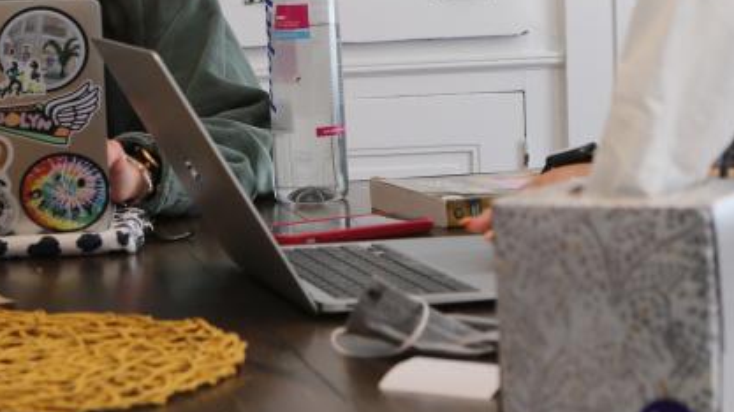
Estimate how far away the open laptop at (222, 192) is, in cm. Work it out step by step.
Endpoints: (112, 80), (497, 298)
True size ≈ 29.3 cm
Size in the image = √((497 − 112)² + (298 − 80)²) = 442 px
Focal length ≈ 1930 px
Depth = focal length × true size / size in the image = 1930 × 29.3 / 442 = 127.9 cm
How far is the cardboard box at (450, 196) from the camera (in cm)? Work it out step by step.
Endpoints: (368, 185), (532, 178)
True size ≈ 13.7 cm
Size in the image = √((532 − 368)² + (185 − 178)²) = 164 px
Depth = focal length × true size / size in the image = 1930 × 13.7 / 164 = 161.2 cm
